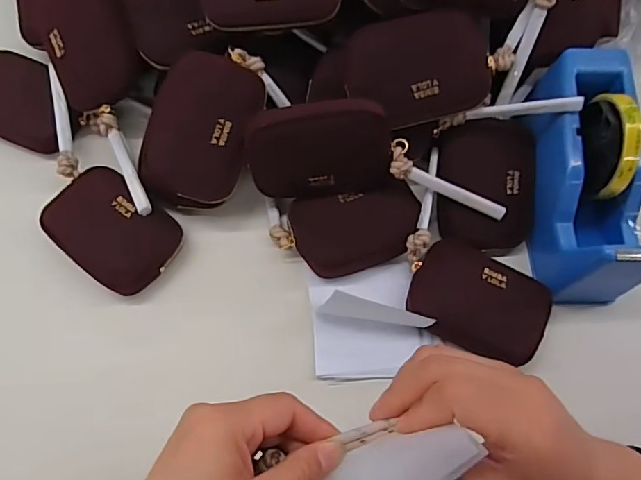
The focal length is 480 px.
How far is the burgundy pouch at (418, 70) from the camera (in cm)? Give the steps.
Opposite edges: (344, 72), (490, 72)
Physical size ≈ 12.0 cm
Size in pixels = 490 - 344 = 146 px
Distance = focal length × physical size / size in pixels = 480 × 12.0 / 146 = 39.5 cm
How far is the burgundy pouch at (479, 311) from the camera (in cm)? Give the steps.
Opposite edges: (412, 273), (543, 338)
Physical size ≈ 12.4 cm
Size in pixels = √((543 - 412)² + (338 - 273)²) = 146 px
Distance = focal length × physical size / size in pixels = 480 × 12.4 / 146 = 40.8 cm
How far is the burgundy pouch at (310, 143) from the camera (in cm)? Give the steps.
Opposite edges: (246, 156), (391, 141)
Physical size ≈ 12.5 cm
Size in pixels = √((391 - 246)² + (156 - 141)²) = 146 px
Distance = focal length × physical size / size in pixels = 480 × 12.5 / 146 = 41.1 cm
